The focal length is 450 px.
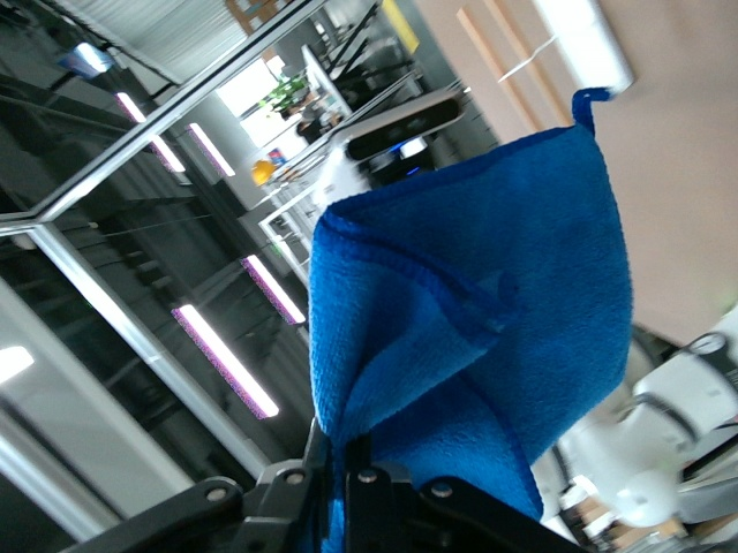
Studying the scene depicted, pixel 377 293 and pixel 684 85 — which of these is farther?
pixel 684 85

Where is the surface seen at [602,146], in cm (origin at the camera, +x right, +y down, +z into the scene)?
(43.1, -24.6, 82.8)

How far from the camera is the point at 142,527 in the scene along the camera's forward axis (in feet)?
0.319

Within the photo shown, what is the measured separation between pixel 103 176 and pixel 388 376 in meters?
1.231

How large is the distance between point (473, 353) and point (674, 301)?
39.64 inches

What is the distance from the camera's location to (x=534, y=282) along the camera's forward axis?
17.1cm

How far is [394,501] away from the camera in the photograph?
0.351 ft

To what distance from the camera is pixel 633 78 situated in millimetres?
654

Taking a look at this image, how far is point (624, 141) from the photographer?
762mm

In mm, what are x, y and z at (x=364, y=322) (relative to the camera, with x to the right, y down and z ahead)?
(-2, 13, 138)

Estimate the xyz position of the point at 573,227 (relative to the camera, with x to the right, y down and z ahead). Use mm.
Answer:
(80, -20, 175)

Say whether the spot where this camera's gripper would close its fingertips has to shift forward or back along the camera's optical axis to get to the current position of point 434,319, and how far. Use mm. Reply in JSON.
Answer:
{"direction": "back", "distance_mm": 22}

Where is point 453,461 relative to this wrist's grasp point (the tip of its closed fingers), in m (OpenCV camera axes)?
(0.040, 0.006, -0.004)

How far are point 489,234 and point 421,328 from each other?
4.9 centimetres

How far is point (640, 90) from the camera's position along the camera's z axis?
658 millimetres

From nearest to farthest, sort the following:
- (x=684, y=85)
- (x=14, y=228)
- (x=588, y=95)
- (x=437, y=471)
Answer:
(x=437, y=471), (x=588, y=95), (x=684, y=85), (x=14, y=228)

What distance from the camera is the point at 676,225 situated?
775mm

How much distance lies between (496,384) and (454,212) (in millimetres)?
67

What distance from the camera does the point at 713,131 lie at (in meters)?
0.587

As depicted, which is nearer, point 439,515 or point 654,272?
point 439,515

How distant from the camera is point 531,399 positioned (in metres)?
0.171

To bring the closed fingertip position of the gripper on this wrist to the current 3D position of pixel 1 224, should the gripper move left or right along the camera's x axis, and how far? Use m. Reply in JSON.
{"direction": "left", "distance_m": 0.856}

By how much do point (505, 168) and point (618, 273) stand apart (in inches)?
2.52

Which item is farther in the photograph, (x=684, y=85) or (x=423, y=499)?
(x=684, y=85)

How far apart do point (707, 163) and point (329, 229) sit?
0.708m

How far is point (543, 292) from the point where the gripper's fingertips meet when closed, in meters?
0.095

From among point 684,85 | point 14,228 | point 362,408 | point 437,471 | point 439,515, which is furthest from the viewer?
point 14,228
